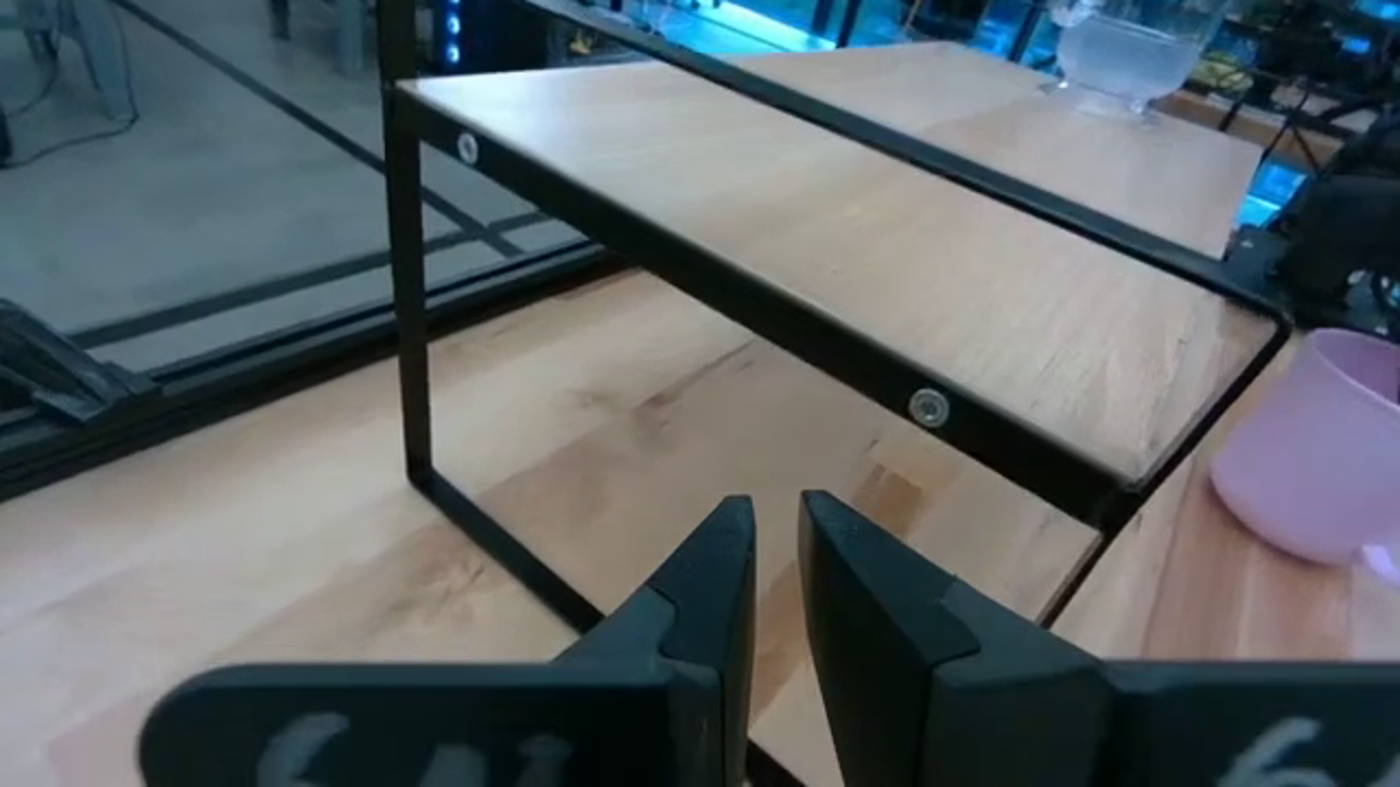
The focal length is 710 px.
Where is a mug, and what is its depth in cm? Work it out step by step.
Position in the image: (1304, 468)
Edge pixels: (1304, 339), (1304, 558)
Size in pixels = 558 - 339 = 219 px
True size ≈ 11.0 cm
Depth = focal length × true size / size in pixels = 710 × 11.0 / 219 = 35.7 cm
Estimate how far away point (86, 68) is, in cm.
232.1
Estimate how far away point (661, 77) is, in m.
0.241
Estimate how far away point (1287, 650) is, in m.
0.304
